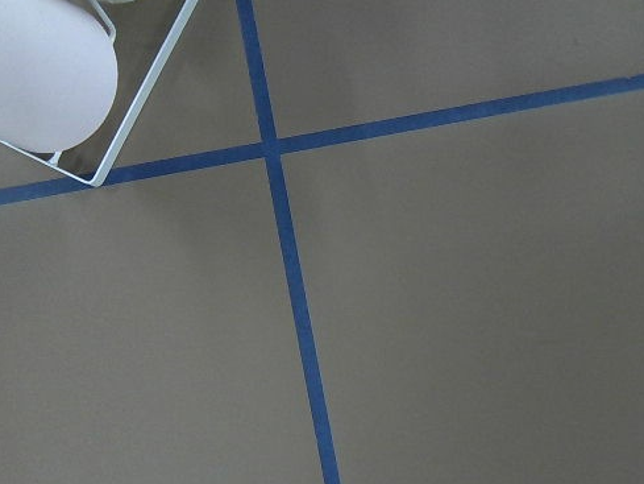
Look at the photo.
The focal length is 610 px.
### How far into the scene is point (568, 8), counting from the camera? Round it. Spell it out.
Forty centimetres.

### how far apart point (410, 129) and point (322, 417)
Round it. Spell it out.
Nineteen centimetres.

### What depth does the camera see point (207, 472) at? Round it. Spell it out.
Thirty-eight centimetres.

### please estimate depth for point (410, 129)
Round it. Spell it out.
Thirty-nine centimetres.

